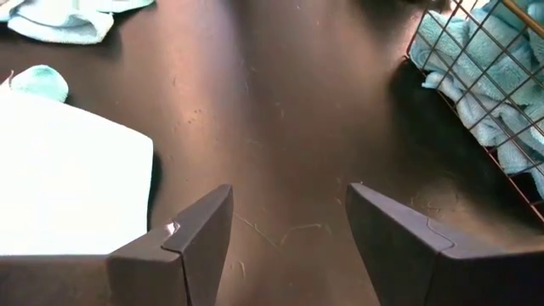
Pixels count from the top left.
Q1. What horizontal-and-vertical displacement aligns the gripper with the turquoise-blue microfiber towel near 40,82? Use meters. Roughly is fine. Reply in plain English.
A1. Move 0.23 m left and 0.03 m up to align with the turquoise-blue microfiber towel near 40,82.

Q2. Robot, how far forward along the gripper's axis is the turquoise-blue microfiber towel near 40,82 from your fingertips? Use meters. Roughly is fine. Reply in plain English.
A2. Close to 0.17 m.

